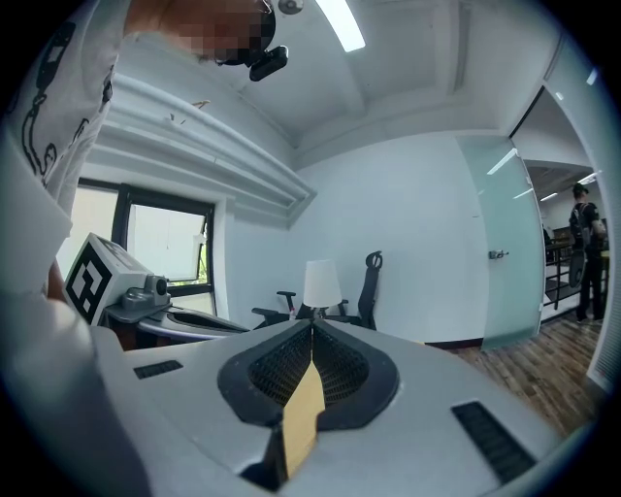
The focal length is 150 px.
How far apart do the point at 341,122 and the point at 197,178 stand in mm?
2135

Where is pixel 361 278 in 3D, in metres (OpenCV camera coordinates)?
(0.570, 0.360, 1.568)

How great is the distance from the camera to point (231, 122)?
4.063 ft

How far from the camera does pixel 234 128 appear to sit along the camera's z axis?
4.193 feet

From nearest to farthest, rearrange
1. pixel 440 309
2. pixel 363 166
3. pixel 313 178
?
1. pixel 440 309
2. pixel 363 166
3. pixel 313 178

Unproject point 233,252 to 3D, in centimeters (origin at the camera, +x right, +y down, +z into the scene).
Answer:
(-74.5, 6.6, 131.4)

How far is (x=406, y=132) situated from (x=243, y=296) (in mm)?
2706

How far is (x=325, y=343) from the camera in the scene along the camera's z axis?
0.09 meters

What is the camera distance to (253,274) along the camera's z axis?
153.3 centimetres

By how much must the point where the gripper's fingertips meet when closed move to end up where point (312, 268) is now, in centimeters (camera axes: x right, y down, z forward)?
(1.6, 3.3, 44.8)

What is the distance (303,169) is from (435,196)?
5.897ft

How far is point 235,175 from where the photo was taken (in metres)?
1.31

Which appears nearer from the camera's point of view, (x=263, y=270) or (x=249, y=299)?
(x=249, y=299)

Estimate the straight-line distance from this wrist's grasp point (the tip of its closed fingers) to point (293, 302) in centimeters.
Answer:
208.8

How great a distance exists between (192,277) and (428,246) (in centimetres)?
252.2

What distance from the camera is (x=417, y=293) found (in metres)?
1.26

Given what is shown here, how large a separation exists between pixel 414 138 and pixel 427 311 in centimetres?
196.6

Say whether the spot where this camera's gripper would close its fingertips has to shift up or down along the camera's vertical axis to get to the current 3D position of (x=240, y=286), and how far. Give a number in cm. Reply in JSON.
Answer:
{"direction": "down", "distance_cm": 35.9}

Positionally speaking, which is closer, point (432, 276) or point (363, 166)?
point (432, 276)

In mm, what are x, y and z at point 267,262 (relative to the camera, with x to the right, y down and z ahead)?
(-522, 200, 1719)

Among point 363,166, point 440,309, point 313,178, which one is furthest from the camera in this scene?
point 313,178

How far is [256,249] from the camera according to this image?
5.292 ft

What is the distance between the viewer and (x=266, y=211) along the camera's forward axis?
180.6cm

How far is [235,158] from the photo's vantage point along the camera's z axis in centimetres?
106.3

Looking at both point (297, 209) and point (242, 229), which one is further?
point (297, 209)

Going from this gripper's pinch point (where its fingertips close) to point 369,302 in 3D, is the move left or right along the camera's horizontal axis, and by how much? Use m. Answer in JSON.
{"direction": "right", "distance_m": 0.478}

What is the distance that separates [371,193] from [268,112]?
1915 mm
